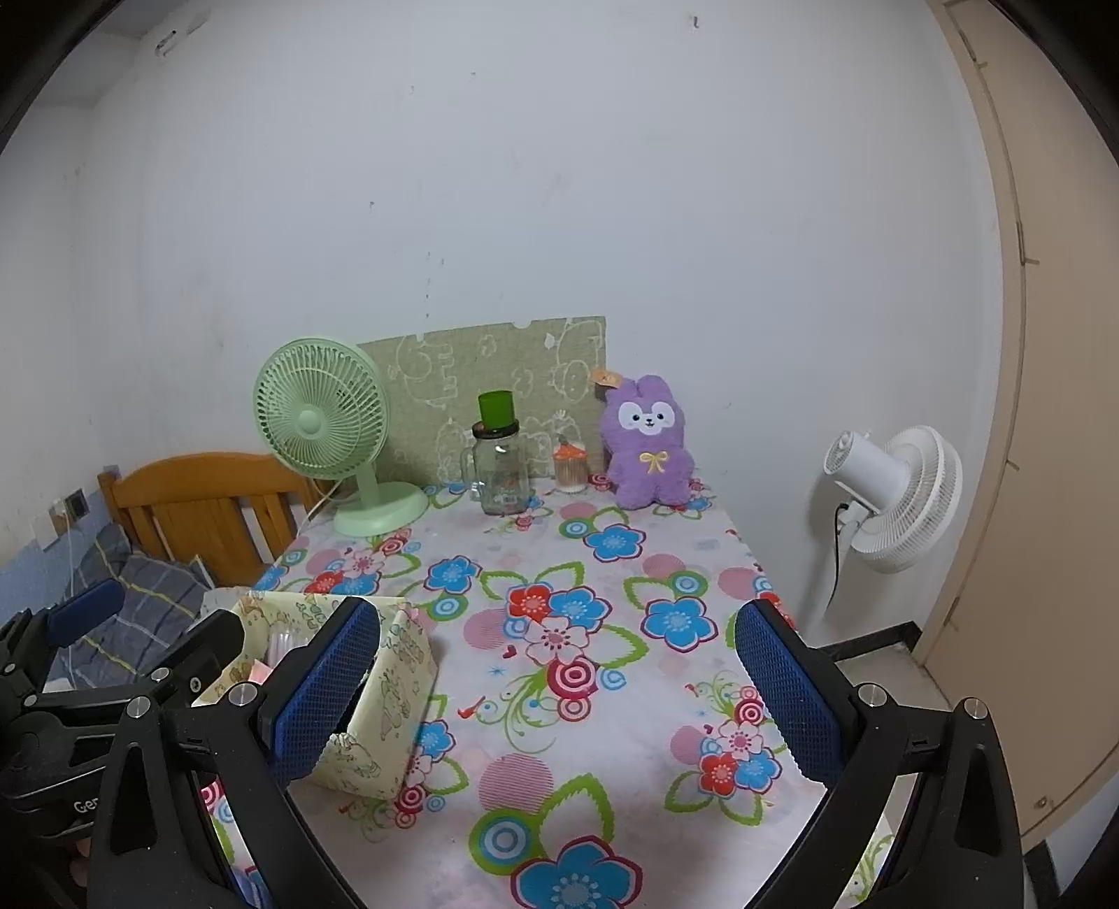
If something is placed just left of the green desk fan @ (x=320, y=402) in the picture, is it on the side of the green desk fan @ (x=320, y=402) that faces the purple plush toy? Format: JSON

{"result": "no"}

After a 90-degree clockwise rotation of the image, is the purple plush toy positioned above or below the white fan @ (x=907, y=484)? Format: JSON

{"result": "above"}

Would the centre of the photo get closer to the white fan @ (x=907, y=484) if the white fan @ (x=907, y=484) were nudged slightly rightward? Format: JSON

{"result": "no"}

